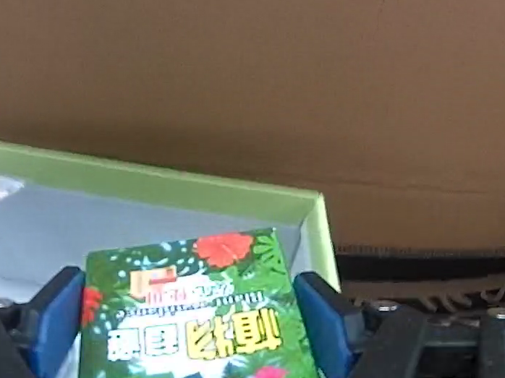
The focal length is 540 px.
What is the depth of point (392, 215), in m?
0.29
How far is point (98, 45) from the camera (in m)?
0.22
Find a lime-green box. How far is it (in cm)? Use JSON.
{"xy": [136, 214], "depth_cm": 21.9}
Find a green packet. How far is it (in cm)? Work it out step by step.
Location: (192, 331)
Edges: (82, 324), (305, 328)
Span in the image = √((305 − 82)² + (328 − 324)²) = 223 px
Real span ≈ 4.7 cm
Depth = focal length × real span / span in the image = 540 × 4.7 / 223 = 11.4 cm
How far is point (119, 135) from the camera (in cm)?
24.1
